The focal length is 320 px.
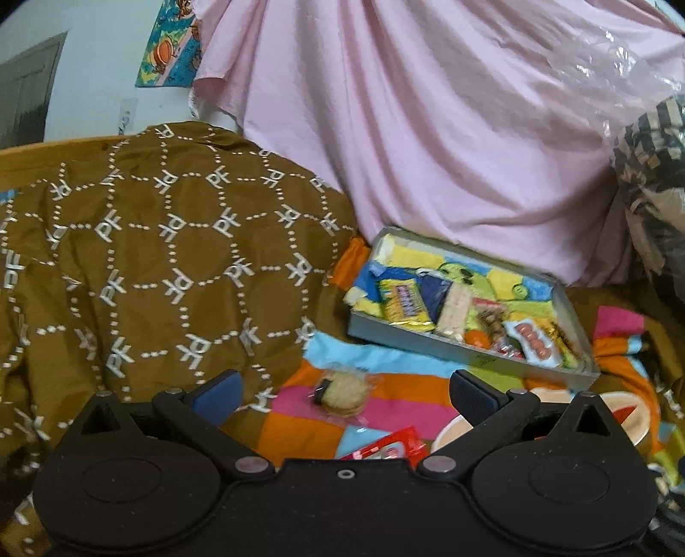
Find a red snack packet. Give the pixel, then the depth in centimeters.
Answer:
[388,448], 27.6 centimeters

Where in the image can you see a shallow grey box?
(433, 345)

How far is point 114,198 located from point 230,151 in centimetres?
19.3

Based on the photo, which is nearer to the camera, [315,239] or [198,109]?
[315,239]

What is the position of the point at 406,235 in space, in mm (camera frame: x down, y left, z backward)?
(-107, -105, -552)

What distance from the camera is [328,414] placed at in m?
0.28

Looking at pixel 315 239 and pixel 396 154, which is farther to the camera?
pixel 396 154

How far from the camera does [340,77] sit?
0.44m

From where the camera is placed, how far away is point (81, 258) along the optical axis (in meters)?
0.24

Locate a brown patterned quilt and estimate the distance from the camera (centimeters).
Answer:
[150, 257], 29.3 centimeters

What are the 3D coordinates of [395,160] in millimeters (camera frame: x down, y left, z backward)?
(-227, -82, -503)

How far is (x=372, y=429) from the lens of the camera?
0.946 ft

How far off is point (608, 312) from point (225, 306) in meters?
0.54

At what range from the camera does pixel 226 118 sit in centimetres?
55.6

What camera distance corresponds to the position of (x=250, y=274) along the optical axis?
33.1 cm

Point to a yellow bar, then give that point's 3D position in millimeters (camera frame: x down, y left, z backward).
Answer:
(405, 304), at (11, -75, -404)

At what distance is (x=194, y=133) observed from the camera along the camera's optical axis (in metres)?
0.40

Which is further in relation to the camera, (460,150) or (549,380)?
(460,150)

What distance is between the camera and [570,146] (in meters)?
0.48

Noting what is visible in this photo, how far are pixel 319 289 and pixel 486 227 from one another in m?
0.34

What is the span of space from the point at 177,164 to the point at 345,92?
0.29 metres
